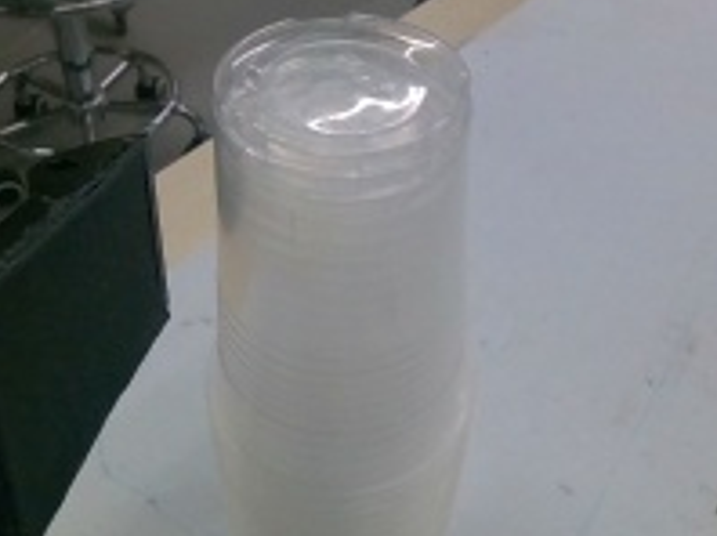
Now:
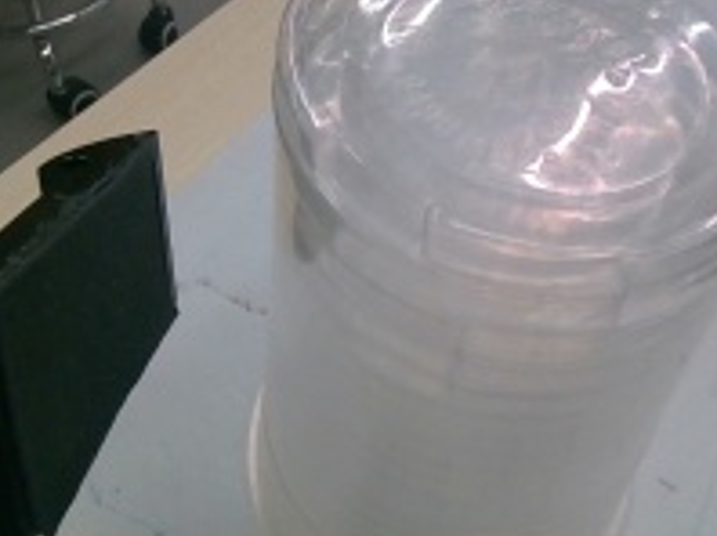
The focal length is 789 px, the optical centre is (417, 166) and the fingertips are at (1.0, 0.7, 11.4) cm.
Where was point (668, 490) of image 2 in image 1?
[565, 493]
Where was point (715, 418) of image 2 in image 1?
[612, 440]
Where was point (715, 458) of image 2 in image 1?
[608, 470]
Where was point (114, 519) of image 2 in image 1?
[117, 489]
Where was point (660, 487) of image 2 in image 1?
[559, 490]
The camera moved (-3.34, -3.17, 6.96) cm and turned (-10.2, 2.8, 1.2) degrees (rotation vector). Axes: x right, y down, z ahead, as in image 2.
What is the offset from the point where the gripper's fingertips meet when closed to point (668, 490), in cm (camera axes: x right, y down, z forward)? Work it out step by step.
Match in image 1: (565, 493)
Lens distortion: small
Without the rotation = (565, 493) rotated by (10.2, -2.8, -1.2) degrees = (523, 334)
Disparity in y = 334 - 490 = -156 px
Pixels from centre = 334 - 166 = 168 px
Depth = (focal length * move down - pixels from centre * move ahead) / disparity = (789 * (-3.17) - 168 * 6.96) / (-156) = (-2501.13 - 1169.28) / (-156) = -3670.41 / (-156) = 23.5 cm
Right of the camera = (x - centre x) * depth / focal length = (668 - 417) * 23.5 / 789 = 7.5 cm
Down from the camera = (y - centre y) * depth / focal length = (490 - 166) * 23.5 / 789 = 9.7 cm
Offset = (right, down, depth) - fingertips = (7.5, 9.7, 23.5) - (1.0, 0.7, 11.4) = (6.5, 9.0, 12.1) cm
Between the fingers? no
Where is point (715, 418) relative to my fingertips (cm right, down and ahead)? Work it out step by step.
Match in image 1: (612, 440)
Lens distortion: small
Without the rotation = (612, 440) rotated by (10.2, -2.8, -1.2) degrees = (568, 285)
Disparity in x = 568 - 715 = -147 px
Pixels from centre = 568 - 417 = 151 px
Depth = (focal length * move right - pixels from centre * move ahead) / disparity = (789 * (-3.34) - 151 * 6.96) / (-147) = (-2635.26 - 1050.96) / (-147) = -3686.22 / (-147) = 25.1 cm
Right of the camera = (x - centre x) * depth / focal length = (715 - 417) * 25.1 / 789 = 9.5 cm
Down from the camera = (y - centre y) * depth / focal length = (418 - 166) * 25.1 / 789 = 8.0 cm
Offset = (right, down, depth) - fingertips = (9.5, 8.0, 25.1) - (1.0, 0.7, 11.4) = (8.5, 7.3, 13.7) cm
Between the fingers? no
